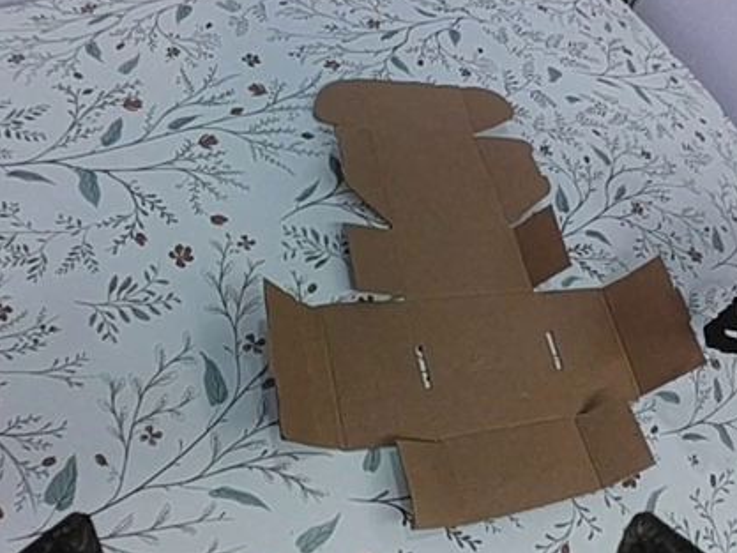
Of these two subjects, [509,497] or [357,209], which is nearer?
[509,497]

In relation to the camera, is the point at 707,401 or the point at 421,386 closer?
the point at 421,386

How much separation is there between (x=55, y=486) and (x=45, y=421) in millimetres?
40

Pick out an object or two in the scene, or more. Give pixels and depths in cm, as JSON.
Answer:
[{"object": "white cloth", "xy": [11, 276], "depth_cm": 34.8}]

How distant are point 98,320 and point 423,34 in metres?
0.432

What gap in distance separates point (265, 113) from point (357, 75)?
105 mm

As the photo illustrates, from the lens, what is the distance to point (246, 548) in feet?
1.011

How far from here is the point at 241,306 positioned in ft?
1.261

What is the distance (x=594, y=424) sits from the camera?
399 mm

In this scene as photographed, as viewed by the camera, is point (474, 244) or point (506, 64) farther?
point (506, 64)

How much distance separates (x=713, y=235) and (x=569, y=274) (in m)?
0.212

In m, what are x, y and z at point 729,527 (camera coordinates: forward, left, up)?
(0.385, -0.280, -0.198)

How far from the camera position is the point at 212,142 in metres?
0.446

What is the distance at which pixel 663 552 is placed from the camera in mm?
80

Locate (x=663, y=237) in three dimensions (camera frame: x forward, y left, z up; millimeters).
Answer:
(526, -281, 35)

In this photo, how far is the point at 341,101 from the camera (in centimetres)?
50.2

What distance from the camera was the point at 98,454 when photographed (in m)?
0.311

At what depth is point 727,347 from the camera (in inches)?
13.62
